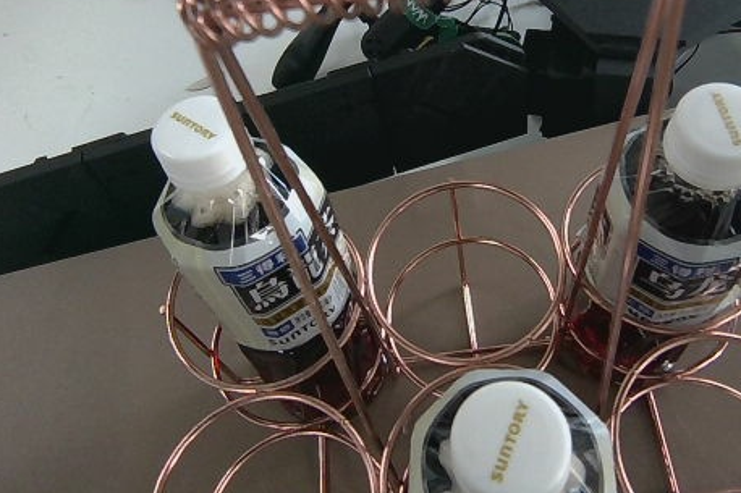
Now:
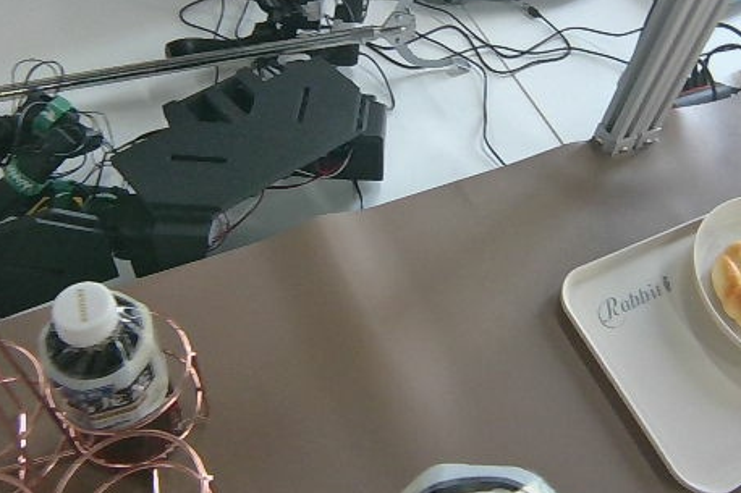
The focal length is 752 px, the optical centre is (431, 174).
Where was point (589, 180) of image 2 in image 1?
out of view
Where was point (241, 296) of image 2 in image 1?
hidden
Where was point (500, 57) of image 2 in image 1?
out of view
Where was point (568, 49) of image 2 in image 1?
out of view
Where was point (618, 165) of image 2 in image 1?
out of view
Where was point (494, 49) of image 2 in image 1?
out of view
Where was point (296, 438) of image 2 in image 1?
out of view
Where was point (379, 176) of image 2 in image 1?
out of view
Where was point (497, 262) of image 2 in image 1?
out of view
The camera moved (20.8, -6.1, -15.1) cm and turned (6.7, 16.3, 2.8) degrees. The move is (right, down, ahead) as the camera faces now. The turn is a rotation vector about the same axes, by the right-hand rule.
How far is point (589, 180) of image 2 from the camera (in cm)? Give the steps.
Same point in image 1: out of view, so can't triangulate
Depth by eye ≈ 78.6 cm
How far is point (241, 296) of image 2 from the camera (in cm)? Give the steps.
Same point in image 1: hidden, so can't triangulate
Depth by eye ≈ 65.4 cm
